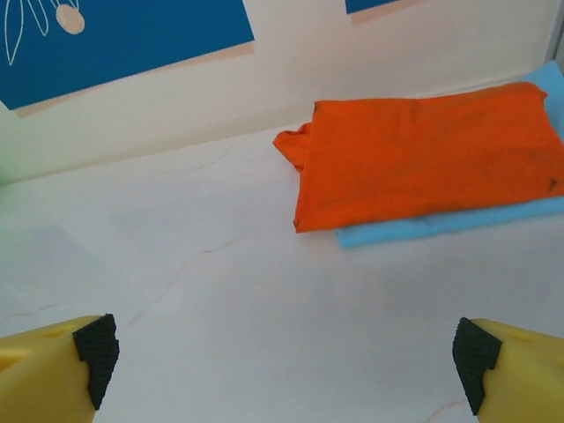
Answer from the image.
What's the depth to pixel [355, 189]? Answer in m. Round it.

0.35

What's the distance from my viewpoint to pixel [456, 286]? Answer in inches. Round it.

11

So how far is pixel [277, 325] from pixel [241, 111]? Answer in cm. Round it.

35

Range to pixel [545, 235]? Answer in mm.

298

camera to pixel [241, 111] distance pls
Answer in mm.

539

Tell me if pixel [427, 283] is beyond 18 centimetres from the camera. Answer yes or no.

Yes.

